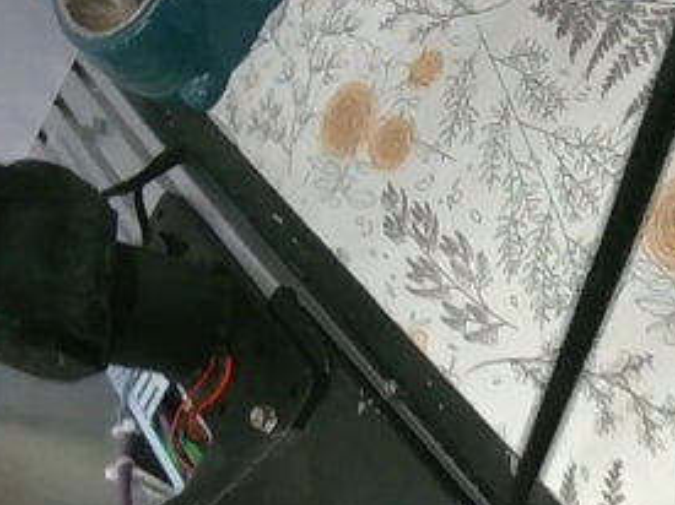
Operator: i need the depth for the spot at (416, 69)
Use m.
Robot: 0.474
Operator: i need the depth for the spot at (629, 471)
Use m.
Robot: 0.329
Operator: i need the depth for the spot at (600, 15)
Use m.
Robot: 0.395
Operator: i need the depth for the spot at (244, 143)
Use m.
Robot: 0.571
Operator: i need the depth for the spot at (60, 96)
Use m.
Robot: 0.772
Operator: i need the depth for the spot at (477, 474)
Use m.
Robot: 0.384
